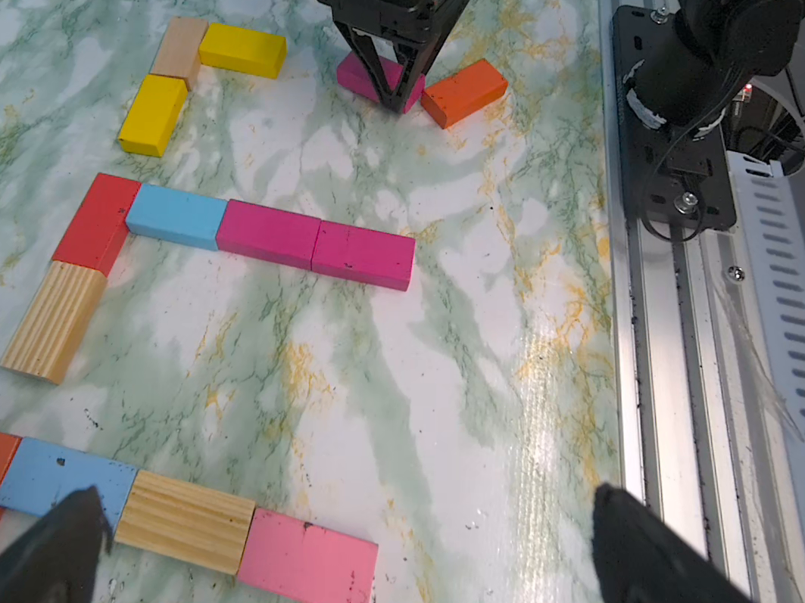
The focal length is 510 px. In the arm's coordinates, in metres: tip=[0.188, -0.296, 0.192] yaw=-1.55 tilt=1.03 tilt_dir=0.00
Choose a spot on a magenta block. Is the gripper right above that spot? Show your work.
Magenta block: pixel (306, 564)
Where the gripper would land: (326, 548)
Gap right in the image ≈ -0.009 m
Gap up in the image ≈ -0.006 m
Image right, in the arm's axes = (cos(yaw), sin(yaw)) = (cos(-1.55), sin(-1.55)) = (0.021, -1.000)
Image up, in the arm's axes = (-sin(yaw), cos(yaw)) = (1.000, 0.021)
Move = gap right * image right + gap up * image up = -0.009 * (0.021, -1.000) + (-0.006) * (1.000, 0.021) = (-0.006, 0.009) m
Target = tip + move = (0.188, -0.296) + (-0.006, 0.009) = (0.182, -0.287) m
Distance to move = sqrt((-0.006)^2 + 0.009^2) = 0.011 m
Lined up (within 0.02 m)? 0.011 < 0.02, so yes
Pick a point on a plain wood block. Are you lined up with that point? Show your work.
Plain wood block: pixel (185, 523)
Where the gripper would land: (326, 548)
Gap right in the image ≈ -0.066 m
Gap up in the image ≈ 0.010 m
Image right, in the arm's axes = (cos(yaw), sin(yaw)) = (cos(-1.55), sin(-1.55)) = (0.021, -1.000)
Image up, in the arm's axes = (-sin(yaw), cos(yaw)) = (1.000, 0.021)
Move = gap right * image right + gap up * image up = -0.066 * (0.021, -1.000) + 0.010 * (1.000, 0.021) = (0.009, 0.066) m
Target = tip + move = (0.188, -0.296) + (0.009, 0.066) = (0.197, -0.230) m
Distance to move = sqrt(0.009^2 + 0.066^2) = 0.067 m
Lined up (within 0.02 m)? 0.067 >= 0.02, so no
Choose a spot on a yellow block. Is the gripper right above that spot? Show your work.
Yellow block: pixel (235, 50)
Where the gripper would land: (326, 548)
Gap right in the image ≈ -0.071 m
Gap up in the image ≈ 0.307 m
Image right, in the arm's axes = (cos(yaw), sin(yaw)) = (cos(-1.55), sin(-1.55)) = (0.021, -1.000)
Image up, in the arm's axes = (-sin(yaw), cos(yaw)) = (1.000, 0.021)
Move = gap right * image right + gap up * image up = -0.071 * (0.021, -1.000) + 0.307 * (1.000, 0.021) = (0.306, 0.077) m
Target = tip + move = (0.188, -0.296) + (0.306, 0.077) = (0.494, -0.219) m
Distance to move = sqrt(0.306^2 + 0.077^2) = 0.316 m
Lined up (within 0.02 m)? 0.316 >= 0.02, so no
